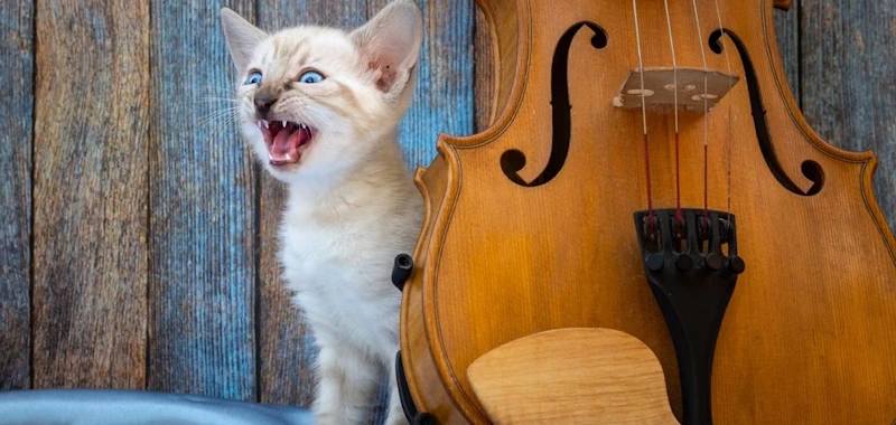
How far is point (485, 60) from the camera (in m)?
0.620
